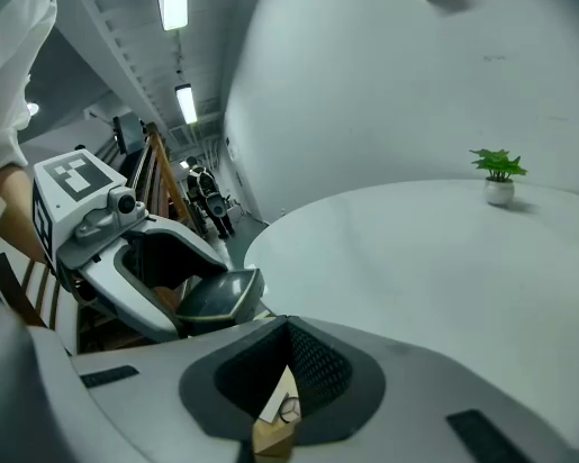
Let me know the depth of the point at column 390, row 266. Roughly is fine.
approx. 173 mm
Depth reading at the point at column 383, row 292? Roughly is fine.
approx. 145 mm
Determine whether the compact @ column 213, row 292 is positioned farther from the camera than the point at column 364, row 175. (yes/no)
no
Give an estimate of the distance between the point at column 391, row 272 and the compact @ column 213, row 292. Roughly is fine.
approx. 177 mm
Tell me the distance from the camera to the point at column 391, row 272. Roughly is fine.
approx. 165 mm
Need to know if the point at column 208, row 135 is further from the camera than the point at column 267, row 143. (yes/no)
yes
